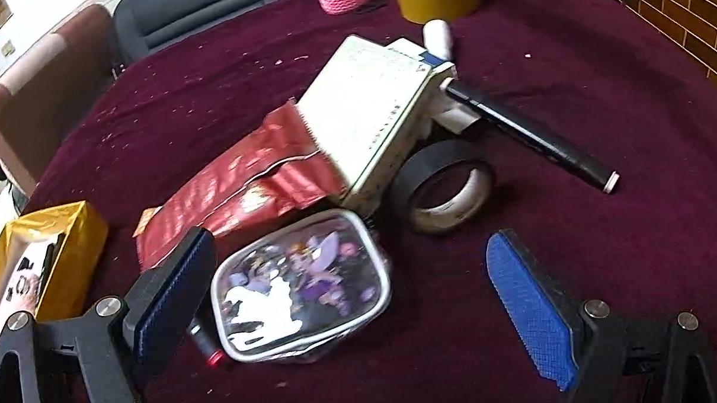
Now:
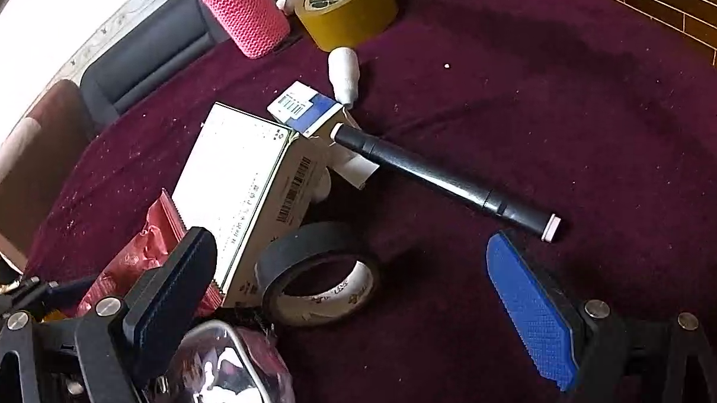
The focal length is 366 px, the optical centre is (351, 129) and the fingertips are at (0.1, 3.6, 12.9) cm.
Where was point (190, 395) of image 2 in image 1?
[298, 277]
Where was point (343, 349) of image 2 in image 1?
[446, 255]
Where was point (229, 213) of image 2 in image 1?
[367, 123]
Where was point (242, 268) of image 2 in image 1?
[379, 168]
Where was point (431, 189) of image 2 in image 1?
[524, 140]
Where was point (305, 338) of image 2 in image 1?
[415, 240]
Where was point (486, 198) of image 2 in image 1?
[567, 154]
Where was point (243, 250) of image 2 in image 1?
[382, 153]
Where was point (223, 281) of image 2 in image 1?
[356, 179]
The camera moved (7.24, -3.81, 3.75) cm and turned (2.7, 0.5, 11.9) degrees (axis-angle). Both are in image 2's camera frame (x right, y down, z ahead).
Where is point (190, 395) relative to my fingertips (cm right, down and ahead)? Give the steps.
Match in image 1: (298, 277)
Lens distortion: too large to triangulate
Estimated depth ~ 13.1 cm
Right of the camera ~ -7.9 cm
Down from the camera ~ 13.1 cm
From the fingertips = (right, down, depth) - fingertips = (-7.9, 13.1, 13.1) - (0.1, 3.6, 12.9) = (-8.0, 9.5, 0.2) cm
Between the fingers? no
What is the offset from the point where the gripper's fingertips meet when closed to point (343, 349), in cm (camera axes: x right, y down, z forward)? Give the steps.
Match in image 1: (446, 255)
Lens distortion: too large to triangulate
Estimated depth ~ 15.6 cm
Right of the camera ~ -0.4 cm
Down from the camera ~ 10.8 cm
From the fingertips = (right, down, depth) - fingertips = (-0.4, 10.8, 15.6) - (0.1, 3.6, 12.9) = (-0.5, 7.2, 2.7) cm
Between the fingers? no
